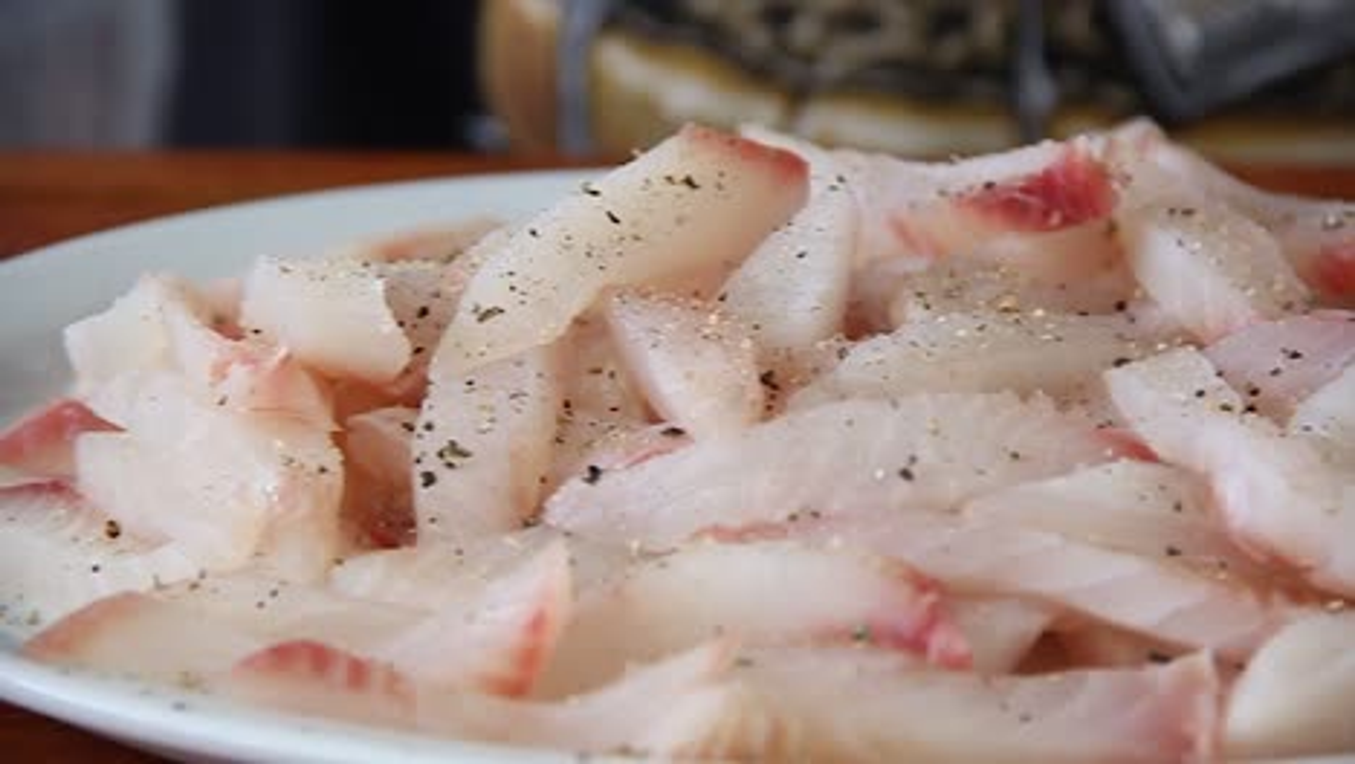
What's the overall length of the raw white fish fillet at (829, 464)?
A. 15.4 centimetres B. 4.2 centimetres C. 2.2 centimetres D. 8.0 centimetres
D. 8.0 centimetres
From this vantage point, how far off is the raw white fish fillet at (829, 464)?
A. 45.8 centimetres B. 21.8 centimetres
A. 45.8 centimetres
